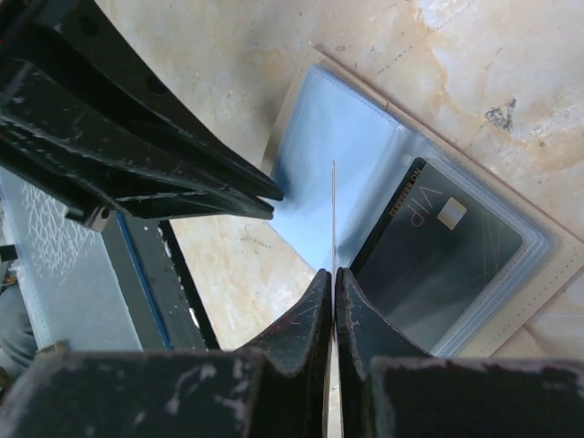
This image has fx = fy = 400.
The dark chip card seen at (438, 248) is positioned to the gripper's right.
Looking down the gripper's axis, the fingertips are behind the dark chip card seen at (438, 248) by 16 mm.
